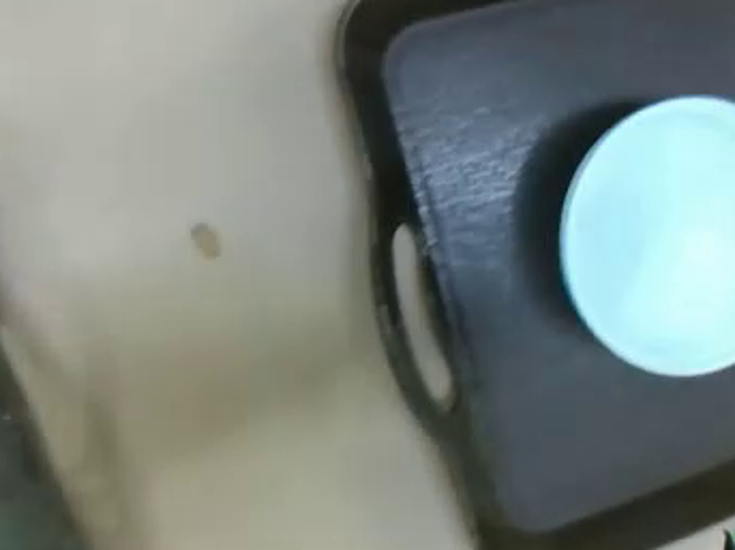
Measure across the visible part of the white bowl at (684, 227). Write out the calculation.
Physical size ≈ 12.4 cm
Opposite edges: (685, 99), (685, 375)
Size in pixels = 375 − 99 = 276 px
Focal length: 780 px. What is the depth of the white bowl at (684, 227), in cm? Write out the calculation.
Distance = focal length × physical size ÷ size in pixels = 780 × 12.4 ÷ 276 = 35.0 cm
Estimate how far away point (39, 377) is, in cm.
30.9
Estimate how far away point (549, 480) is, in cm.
38.6
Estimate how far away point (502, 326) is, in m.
0.365
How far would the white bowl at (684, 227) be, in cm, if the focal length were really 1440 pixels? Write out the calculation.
Distance = focal length × physical size ÷ size in pixels = 1440 × 12.4 ÷ 276 = 64.7 cm
